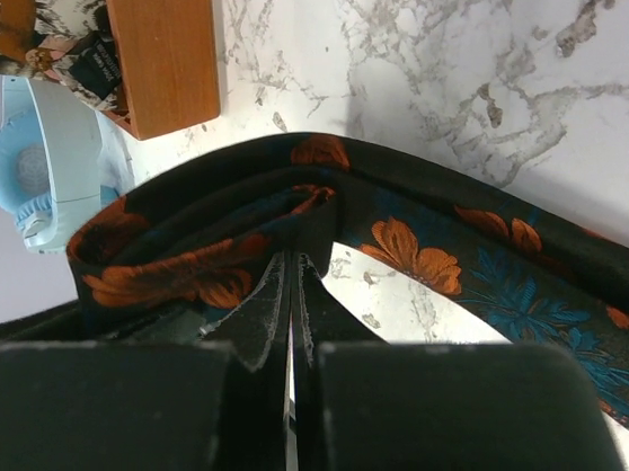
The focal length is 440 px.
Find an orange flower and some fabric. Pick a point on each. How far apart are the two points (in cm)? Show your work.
Orange flower: at (428, 265), depth ≈ 15.0 cm
Fabric: at (23, 9), depth ≈ 17.9 cm
Difference across the image ≈ 18.7 cm
Depth difference = 17.9 - 15.0 = 2.9 cm
Total distance = √(difference across the image² + depth difference²) = √(18.7² + 2.9²) = 18.9 cm
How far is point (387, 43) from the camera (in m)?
0.146
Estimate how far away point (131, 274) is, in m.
0.115
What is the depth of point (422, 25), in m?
0.135
